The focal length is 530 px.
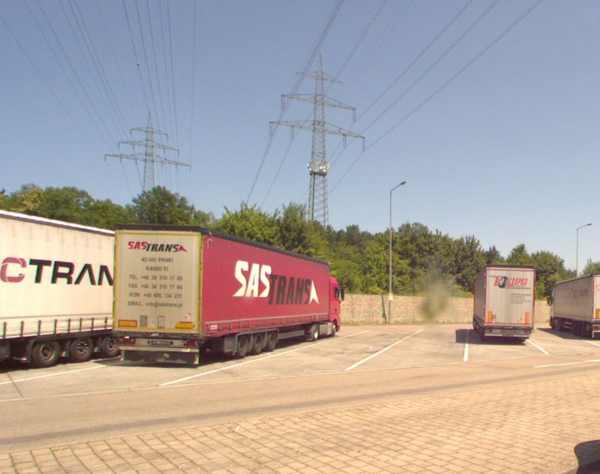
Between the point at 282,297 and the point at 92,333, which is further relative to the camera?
the point at 282,297

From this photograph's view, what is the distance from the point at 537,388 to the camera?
9.05m

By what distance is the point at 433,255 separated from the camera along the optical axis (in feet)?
187

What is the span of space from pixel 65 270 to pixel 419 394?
38.9 feet

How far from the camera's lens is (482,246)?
61.1 meters

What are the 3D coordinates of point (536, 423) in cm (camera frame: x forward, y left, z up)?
(621, -304, -237)

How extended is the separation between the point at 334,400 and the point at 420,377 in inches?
156

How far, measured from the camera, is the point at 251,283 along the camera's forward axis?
1971 centimetres

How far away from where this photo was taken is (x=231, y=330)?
18.3 m

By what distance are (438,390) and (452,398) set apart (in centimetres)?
175

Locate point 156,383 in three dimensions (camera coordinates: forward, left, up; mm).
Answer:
(13816, 3217, -3479)

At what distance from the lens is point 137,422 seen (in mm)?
8464

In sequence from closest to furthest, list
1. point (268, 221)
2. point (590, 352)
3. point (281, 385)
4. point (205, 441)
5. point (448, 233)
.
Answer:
point (205, 441), point (281, 385), point (590, 352), point (268, 221), point (448, 233)

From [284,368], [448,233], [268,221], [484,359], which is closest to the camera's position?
[284,368]

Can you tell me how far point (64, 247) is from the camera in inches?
703

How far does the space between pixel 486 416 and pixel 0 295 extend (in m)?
13.1

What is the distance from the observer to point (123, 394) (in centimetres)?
1216

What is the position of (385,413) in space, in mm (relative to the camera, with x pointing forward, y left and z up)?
(7375, -1204, -2469)

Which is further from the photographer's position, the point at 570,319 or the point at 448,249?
the point at 448,249

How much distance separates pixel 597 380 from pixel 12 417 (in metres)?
10.5

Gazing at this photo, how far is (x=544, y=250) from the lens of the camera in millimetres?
68626

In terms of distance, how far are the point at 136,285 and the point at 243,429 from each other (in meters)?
11.0
